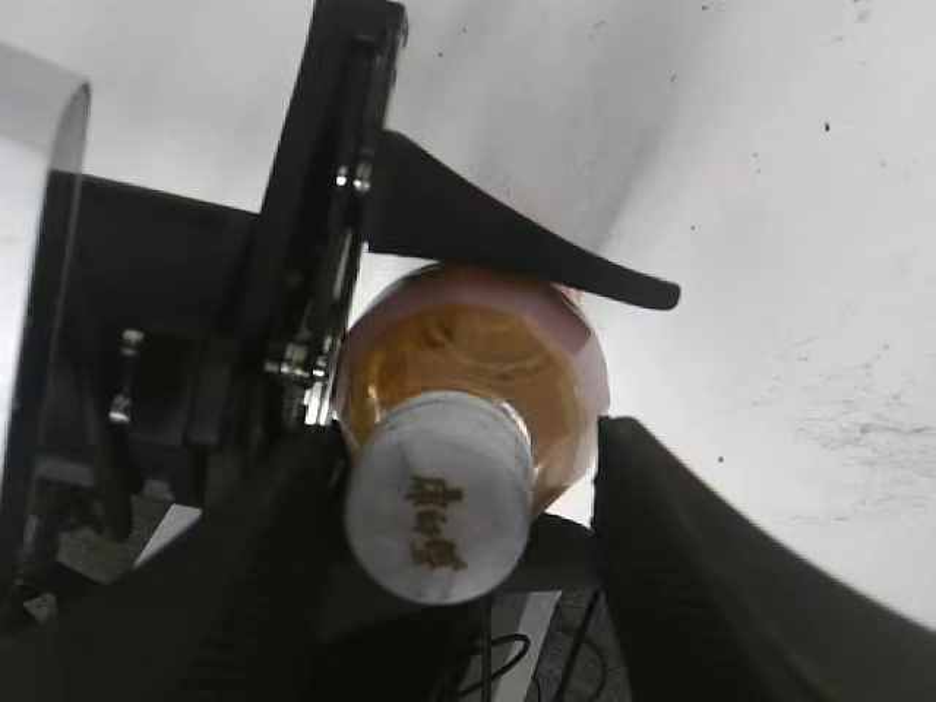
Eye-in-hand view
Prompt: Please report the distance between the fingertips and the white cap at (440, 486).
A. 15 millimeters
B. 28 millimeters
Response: A

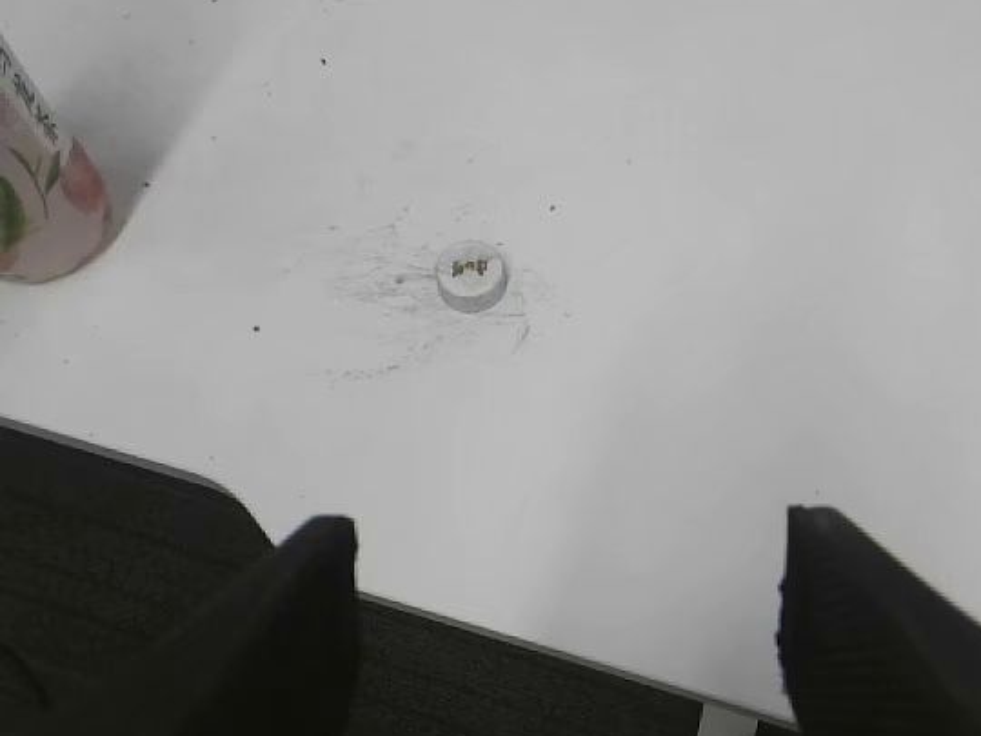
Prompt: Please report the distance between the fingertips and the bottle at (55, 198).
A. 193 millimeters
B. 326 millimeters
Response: B

